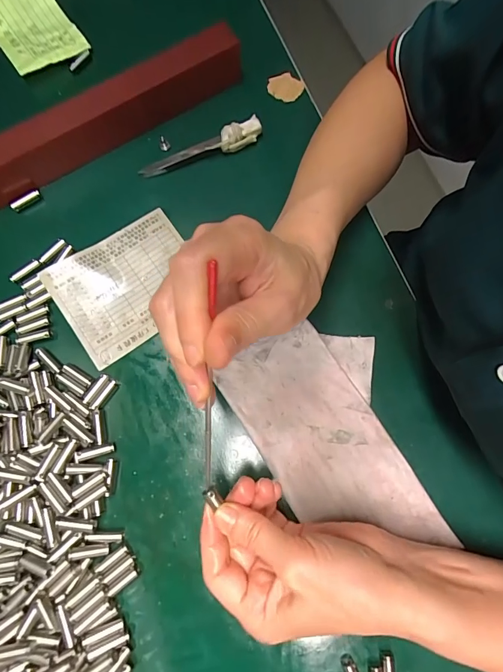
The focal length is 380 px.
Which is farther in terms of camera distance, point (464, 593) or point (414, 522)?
point (414, 522)

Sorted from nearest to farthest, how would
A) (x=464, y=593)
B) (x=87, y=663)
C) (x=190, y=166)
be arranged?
1. (x=464, y=593)
2. (x=87, y=663)
3. (x=190, y=166)

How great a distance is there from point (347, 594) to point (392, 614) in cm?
2.4

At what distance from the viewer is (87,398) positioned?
10.95 inches

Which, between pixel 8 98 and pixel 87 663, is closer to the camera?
pixel 87 663

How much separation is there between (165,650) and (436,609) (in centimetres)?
17.6

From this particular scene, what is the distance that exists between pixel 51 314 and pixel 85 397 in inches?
2.82

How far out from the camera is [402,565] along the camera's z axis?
7.92 inches

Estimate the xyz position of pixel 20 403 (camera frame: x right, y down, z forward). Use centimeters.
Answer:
(-16.5, 4.8, 27.4)

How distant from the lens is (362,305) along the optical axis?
11.81 inches

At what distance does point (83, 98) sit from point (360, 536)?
365 mm

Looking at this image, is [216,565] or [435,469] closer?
[216,565]

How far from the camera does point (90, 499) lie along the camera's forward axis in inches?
10.10

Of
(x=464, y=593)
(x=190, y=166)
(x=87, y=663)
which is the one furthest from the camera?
(x=190, y=166)

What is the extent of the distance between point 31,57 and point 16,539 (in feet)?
1.259

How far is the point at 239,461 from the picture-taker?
10.96 inches

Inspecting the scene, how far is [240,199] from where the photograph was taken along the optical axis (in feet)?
1.124

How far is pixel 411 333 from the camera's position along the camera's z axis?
0.973 feet

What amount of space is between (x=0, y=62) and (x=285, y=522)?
44.0 cm

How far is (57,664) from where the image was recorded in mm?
232

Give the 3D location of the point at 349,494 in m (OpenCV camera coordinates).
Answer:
(0.068, 0.110, 0.267)

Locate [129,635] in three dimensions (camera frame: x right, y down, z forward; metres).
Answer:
(-0.079, 0.194, 0.249)

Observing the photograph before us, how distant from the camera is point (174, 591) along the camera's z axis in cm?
25.9
